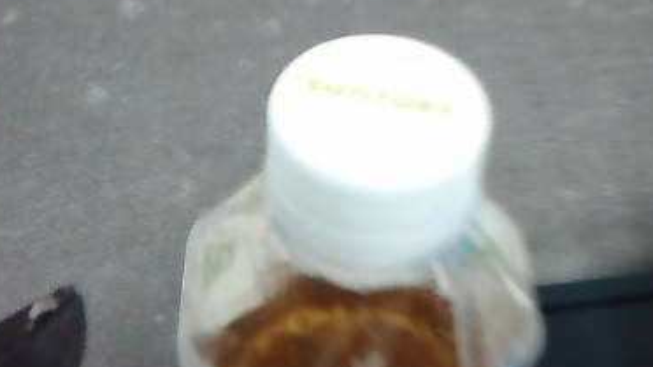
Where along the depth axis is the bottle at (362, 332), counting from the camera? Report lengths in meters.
0.116

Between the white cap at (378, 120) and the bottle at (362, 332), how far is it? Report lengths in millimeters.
34

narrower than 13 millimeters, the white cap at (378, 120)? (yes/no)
No.

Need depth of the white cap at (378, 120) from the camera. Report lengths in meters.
0.102

